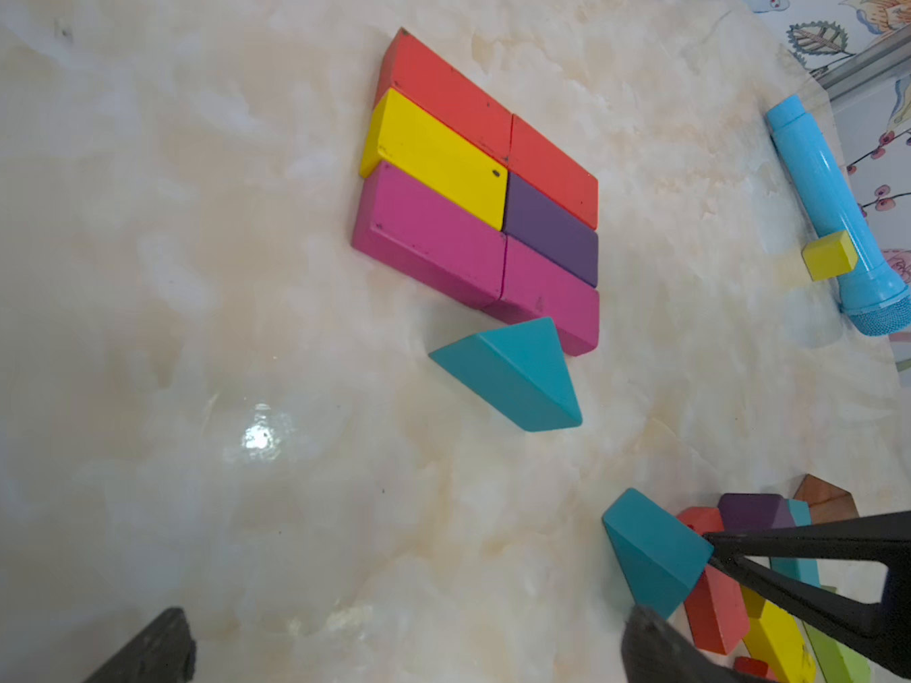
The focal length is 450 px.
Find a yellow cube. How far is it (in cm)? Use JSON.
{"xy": [828, 255], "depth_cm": 41.7}
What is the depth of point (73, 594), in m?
0.106
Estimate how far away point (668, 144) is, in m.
0.318
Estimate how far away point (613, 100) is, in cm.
28.8
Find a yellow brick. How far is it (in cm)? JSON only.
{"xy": [410, 139], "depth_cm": 16.8}
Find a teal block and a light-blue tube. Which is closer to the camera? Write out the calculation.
Teal block: at (661, 552), depth ~ 19.6 cm
Light-blue tube: at (872, 288), depth ~ 42.5 cm
Depths: 19.6 < 42.5
Closer to the camera: teal block
